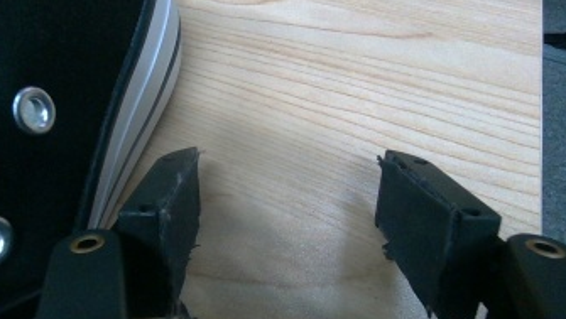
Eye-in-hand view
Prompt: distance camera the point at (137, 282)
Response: approximately 3 inches

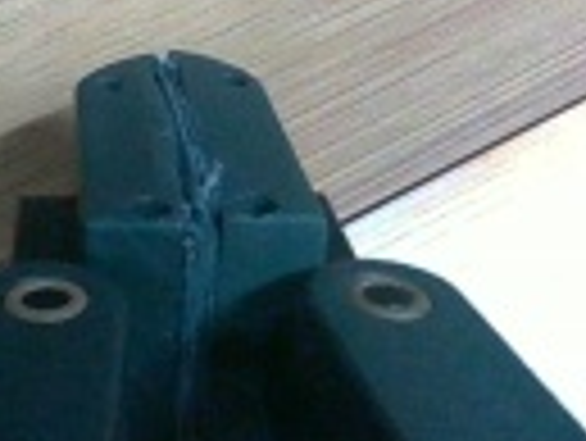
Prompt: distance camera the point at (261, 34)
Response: approximately 5 inches

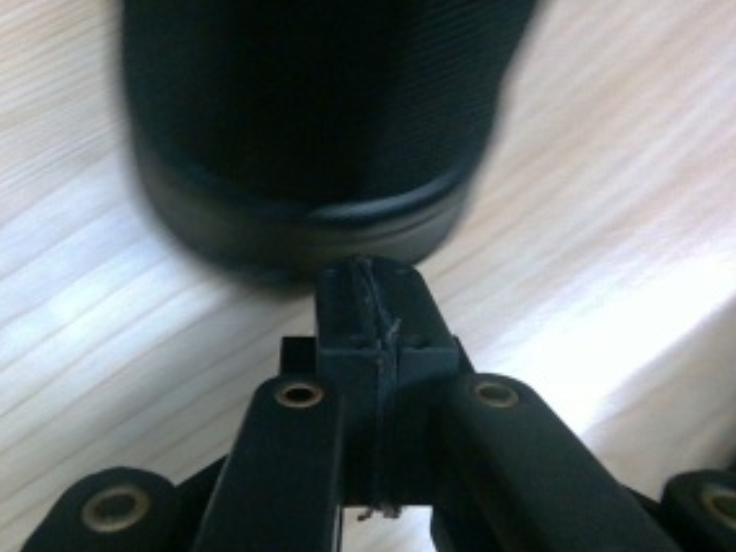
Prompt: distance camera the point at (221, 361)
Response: approximately 5 inches

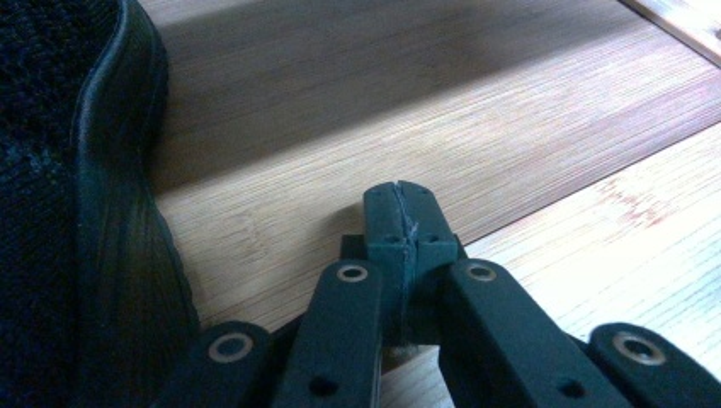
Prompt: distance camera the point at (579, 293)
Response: approximately 4 inches

